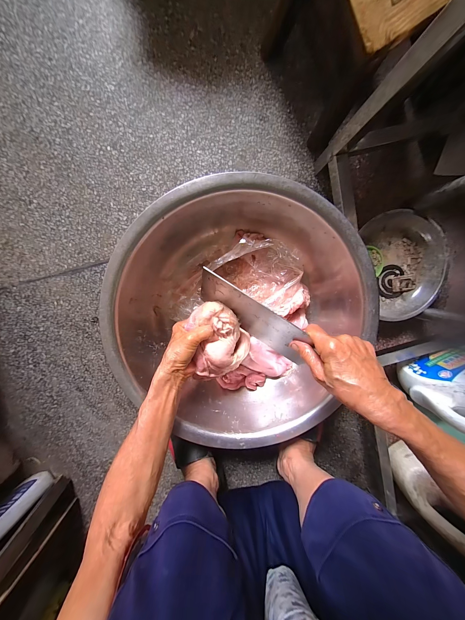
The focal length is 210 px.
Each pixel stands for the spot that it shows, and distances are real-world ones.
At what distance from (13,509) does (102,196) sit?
638 mm

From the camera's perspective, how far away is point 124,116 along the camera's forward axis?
1.287 ft

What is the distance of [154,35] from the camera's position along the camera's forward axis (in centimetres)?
37.6

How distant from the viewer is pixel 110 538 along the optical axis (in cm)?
25.8

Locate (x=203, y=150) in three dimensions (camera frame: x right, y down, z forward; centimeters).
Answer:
(-5.5, -30.2, 40.7)

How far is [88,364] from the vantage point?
0.468 metres

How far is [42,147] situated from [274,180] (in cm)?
43.3

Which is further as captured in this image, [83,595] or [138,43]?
[138,43]

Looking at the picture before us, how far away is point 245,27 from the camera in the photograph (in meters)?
0.380

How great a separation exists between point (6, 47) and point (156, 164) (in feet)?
0.992

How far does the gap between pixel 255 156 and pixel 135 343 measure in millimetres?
416

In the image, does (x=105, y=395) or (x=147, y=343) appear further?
(x=105, y=395)

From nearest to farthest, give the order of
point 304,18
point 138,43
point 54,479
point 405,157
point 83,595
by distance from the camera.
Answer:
1. point 83,595
2. point 304,18
3. point 138,43
4. point 405,157
5. point 54,479

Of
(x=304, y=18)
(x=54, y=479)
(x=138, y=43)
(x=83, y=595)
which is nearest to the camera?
(x=83, y=595)

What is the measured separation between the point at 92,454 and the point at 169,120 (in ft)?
2.403

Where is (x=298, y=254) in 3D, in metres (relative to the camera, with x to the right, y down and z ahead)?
(0.121, -0.102, 0.391)

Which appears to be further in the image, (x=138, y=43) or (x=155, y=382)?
(x=138, y=43)

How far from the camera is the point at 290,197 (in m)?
0.319

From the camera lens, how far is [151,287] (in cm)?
40.8

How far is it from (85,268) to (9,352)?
24.5 centimetres

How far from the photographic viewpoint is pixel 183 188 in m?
0.300

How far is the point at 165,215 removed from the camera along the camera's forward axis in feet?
1.032

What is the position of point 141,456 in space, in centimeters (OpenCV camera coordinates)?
(-12.7, 20.4, 29.9)
